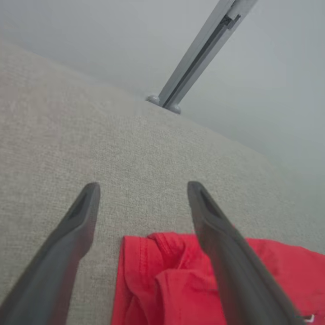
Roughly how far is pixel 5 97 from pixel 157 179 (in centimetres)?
16.6

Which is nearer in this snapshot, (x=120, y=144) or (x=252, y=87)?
(x=120, y=144)

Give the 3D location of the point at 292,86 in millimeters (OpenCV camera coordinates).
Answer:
(371, -216, 653)

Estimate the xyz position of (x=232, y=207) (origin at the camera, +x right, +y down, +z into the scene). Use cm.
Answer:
(8.6, 5.5, 27.1)

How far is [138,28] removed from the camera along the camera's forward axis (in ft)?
1.671

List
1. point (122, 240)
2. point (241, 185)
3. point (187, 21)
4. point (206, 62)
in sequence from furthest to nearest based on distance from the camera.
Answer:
point (206, 62) → point (187, 21) → point (241, 185) → point (122, 240)

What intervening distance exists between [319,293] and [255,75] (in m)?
0.548

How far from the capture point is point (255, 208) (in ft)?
0.979

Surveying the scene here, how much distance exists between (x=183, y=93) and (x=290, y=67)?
29.2 centimetres

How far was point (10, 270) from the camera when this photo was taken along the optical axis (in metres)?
0.118

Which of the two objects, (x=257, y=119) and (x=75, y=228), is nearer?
(x=75, y=228)

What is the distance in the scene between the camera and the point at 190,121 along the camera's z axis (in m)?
0.397

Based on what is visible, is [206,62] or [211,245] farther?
[206,62]

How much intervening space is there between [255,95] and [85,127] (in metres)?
0.587

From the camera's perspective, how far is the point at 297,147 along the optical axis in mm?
831

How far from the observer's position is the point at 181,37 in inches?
20.99

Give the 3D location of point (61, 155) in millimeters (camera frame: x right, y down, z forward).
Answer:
(-87, -6, 186)

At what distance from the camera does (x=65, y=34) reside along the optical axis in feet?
1.640

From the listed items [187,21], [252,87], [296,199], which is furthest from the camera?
[252,87]

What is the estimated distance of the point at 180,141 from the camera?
0.312 meters

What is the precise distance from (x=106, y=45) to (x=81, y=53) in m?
0.068

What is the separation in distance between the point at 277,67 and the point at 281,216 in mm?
462

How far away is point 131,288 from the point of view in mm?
140
